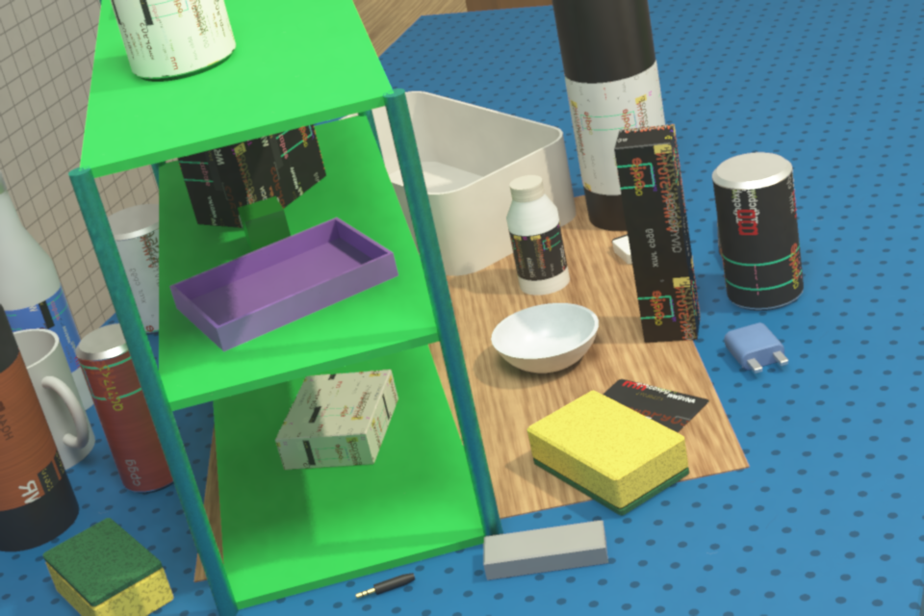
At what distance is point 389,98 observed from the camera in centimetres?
91.6

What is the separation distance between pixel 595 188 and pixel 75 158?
654 mm

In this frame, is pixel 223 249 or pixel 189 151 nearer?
pixel 189 151

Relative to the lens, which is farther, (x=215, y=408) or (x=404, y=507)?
(x=215, y=408)

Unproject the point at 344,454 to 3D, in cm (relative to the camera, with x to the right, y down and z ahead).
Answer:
(-9.2, 11.5, 118.4)

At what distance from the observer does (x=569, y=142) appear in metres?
1.702

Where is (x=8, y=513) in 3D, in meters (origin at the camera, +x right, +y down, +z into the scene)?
(-0.352, 0.159, 1.170)

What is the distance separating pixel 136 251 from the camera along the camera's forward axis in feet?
4.699

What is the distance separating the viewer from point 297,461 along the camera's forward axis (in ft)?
3.920

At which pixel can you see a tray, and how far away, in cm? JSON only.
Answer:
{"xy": [283, 282], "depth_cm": 110.4}

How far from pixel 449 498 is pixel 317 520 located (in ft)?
0.331

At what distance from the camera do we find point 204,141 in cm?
91.3

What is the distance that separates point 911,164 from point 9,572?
922 mm

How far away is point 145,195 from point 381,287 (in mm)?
898

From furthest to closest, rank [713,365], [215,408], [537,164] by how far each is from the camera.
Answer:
[537,164], [215,408], [713,365]

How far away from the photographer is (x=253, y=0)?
1172 mm

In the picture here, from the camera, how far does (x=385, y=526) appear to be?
110.9 centimetres

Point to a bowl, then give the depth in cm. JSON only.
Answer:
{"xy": [546, 336], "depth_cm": 130.9}

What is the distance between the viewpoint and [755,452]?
1.114 meters
